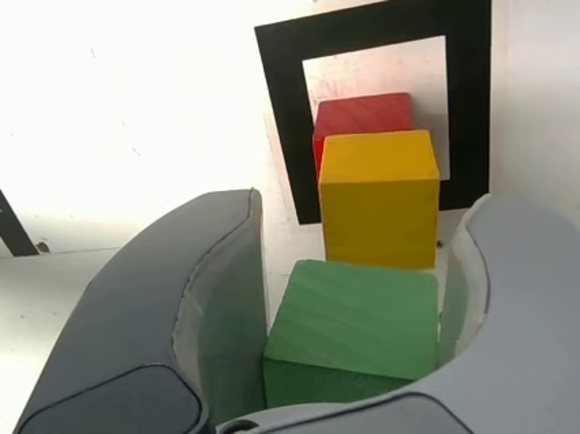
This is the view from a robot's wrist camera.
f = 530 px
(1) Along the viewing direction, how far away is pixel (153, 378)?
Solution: ~7.1 centimeters.
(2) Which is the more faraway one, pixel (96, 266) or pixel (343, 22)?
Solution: Pixel (96, 266).
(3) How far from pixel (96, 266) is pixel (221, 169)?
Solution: ~11.4 centimeters.
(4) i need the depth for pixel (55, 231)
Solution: ~31.7 centimeters.
